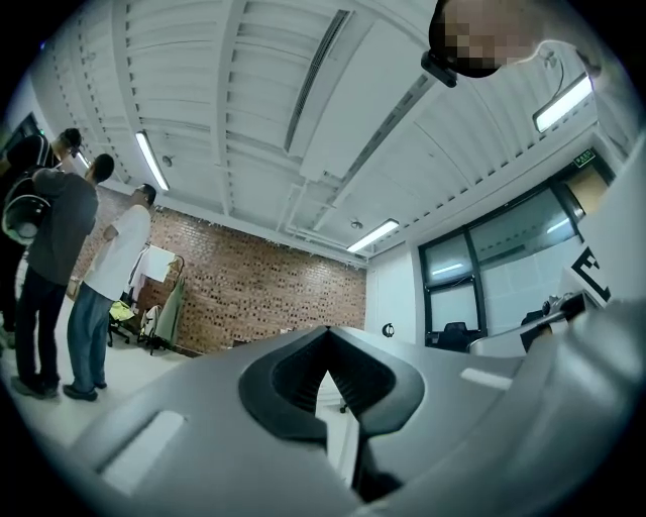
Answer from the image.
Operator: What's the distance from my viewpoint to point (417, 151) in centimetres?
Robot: Around 139 cm.
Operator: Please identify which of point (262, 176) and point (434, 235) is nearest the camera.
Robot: Point (262, 176) is closer.
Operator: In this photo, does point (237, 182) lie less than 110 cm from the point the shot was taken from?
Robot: No.
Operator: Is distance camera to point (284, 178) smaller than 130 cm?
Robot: No.
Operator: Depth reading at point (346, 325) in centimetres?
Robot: It's 298 cm away.
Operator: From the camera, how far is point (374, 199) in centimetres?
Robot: 218 cm or so.
